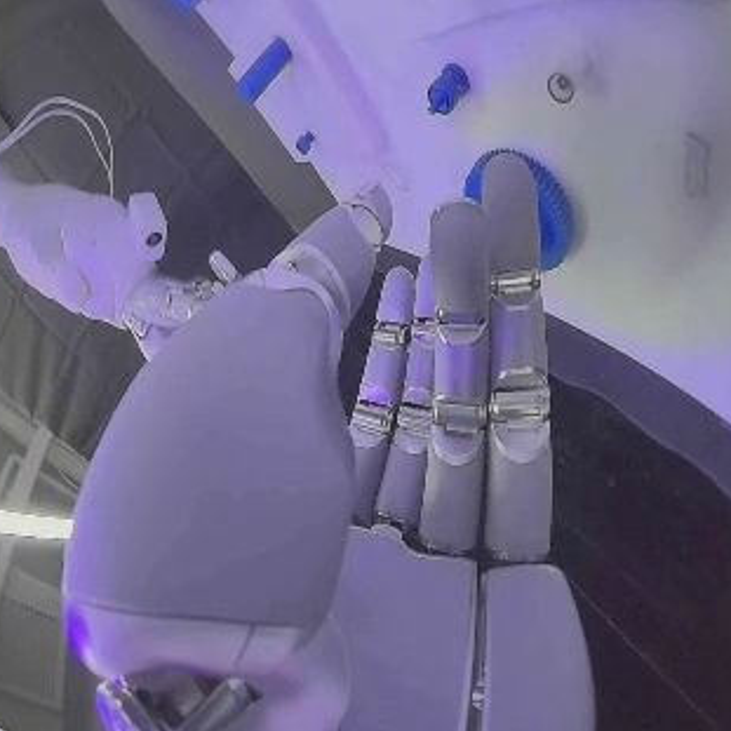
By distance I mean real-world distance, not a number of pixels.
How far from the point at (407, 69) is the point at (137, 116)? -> I'd say 129.2 cm.
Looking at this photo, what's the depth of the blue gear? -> Depth: 13.1 cm.
